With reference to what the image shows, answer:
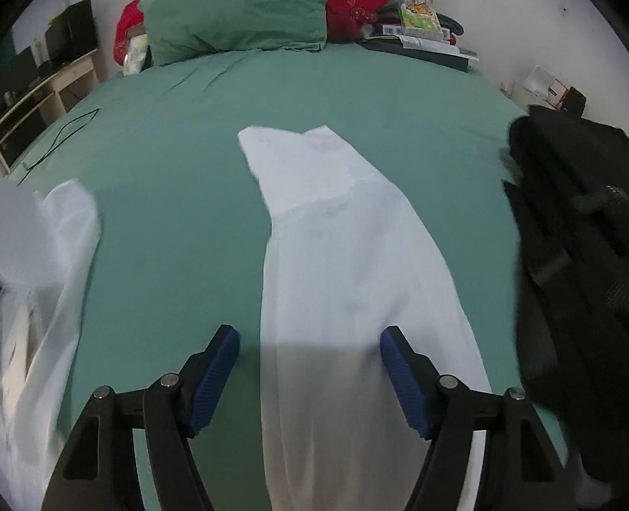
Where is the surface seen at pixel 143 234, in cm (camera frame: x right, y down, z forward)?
(-11.8, -1.6, 14.5)

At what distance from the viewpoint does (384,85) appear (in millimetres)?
313

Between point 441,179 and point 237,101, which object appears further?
point 237,101

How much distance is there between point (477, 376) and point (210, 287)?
0.147 m

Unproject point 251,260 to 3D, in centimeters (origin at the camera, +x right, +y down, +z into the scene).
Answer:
(-3.4, 0.3, 13.4)

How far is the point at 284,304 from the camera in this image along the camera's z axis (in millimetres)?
119

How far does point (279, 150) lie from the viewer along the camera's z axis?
183 mm

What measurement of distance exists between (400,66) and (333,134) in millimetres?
432

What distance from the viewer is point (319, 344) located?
109 mm

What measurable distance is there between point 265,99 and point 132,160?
0.563 feet

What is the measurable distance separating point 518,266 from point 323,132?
18.6cm

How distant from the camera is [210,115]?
0.244m

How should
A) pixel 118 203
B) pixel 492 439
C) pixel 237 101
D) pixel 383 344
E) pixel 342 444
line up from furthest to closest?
pixel 237 101
pixel 118 203
pixel 383 344
pixel 342 444
pixel 492 439

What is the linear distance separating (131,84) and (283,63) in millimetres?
491

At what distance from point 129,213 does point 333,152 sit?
0.167 meters

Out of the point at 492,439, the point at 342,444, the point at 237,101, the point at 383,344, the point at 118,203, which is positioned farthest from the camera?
the point at 237,101

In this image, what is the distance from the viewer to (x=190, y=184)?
0.172 metres

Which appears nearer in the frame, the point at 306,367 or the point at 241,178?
the point at 306,367

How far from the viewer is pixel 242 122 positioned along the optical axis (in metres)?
0.227

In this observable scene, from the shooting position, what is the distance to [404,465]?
0.250 ft

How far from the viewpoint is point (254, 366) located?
10.3cm

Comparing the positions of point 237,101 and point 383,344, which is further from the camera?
point 237,101

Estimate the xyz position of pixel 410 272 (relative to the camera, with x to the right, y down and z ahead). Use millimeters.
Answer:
(52, 9, 128)
